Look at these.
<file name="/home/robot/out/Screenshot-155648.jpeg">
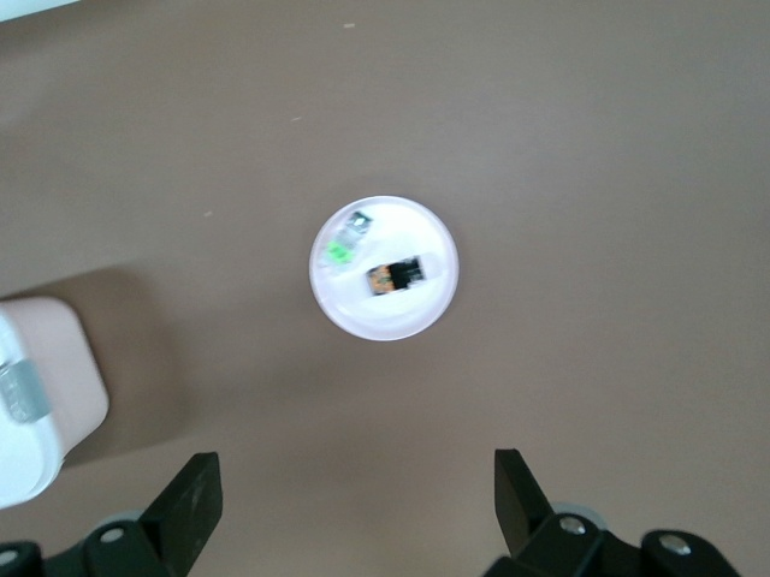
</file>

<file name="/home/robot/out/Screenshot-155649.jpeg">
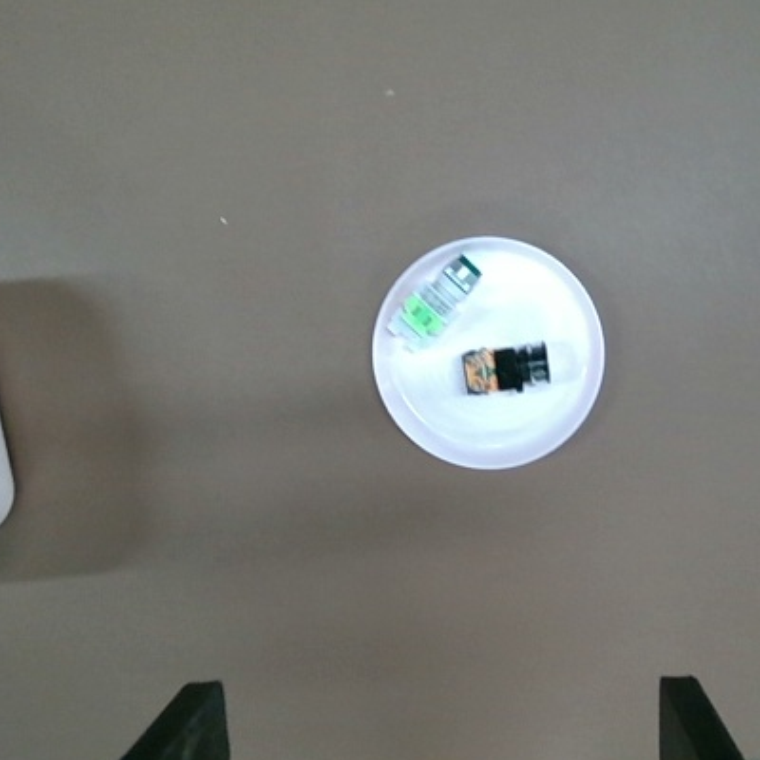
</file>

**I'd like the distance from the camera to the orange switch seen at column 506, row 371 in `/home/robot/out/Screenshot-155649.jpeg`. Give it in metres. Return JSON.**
{"result_m": 0.596}

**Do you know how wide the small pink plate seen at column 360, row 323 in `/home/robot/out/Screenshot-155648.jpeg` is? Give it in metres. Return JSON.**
{"result_m": 0.191}

